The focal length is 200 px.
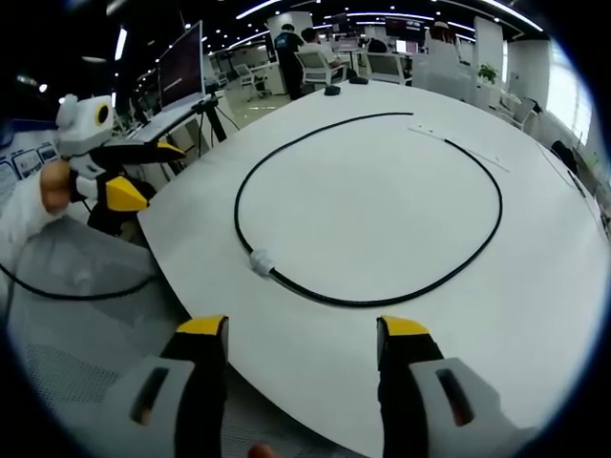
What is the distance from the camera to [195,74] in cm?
35.5

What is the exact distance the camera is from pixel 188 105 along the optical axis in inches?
15.73

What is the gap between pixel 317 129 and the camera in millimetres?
459

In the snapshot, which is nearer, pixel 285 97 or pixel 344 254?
pixel 344 254

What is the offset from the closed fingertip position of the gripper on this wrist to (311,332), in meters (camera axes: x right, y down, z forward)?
(0.002, 0.040, 0.058)

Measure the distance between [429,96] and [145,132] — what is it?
108.7cm

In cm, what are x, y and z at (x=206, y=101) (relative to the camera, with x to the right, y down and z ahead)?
(-25.5, -33.5, 39.8)

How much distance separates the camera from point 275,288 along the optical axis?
0.723 feet

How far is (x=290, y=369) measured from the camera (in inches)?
6.35

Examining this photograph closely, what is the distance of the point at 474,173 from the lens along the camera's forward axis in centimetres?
28.4

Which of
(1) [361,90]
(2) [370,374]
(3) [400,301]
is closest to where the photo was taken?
(2) [370,374]

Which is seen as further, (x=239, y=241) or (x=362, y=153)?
(x=362, y=153)

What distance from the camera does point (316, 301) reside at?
0.667 feet

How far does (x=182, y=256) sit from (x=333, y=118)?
49.1cm

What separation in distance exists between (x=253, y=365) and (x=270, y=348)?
1.07 inches

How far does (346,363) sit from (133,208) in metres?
0.246

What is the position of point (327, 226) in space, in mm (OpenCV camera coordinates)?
(30, -6, 264)

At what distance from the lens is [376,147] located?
0.369 metres

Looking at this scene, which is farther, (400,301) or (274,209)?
(274,209)

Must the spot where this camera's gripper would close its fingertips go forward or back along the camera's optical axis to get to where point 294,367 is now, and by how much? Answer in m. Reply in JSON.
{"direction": "forward", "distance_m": 0.037}

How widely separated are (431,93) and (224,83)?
584.7 cm

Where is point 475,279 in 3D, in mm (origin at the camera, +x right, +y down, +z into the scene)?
(207, 58, 174)

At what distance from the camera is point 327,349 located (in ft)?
0.556

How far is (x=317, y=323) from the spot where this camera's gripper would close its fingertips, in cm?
7.0

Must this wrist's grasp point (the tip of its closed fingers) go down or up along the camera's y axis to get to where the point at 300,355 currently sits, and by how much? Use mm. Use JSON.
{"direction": "down", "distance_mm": 59}

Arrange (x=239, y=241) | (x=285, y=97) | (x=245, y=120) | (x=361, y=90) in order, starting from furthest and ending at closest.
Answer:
(x=285, y=97) > (x=245, y=120) > (x=361, y=90) > (x=239, y=241)

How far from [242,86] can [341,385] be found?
16.306ft
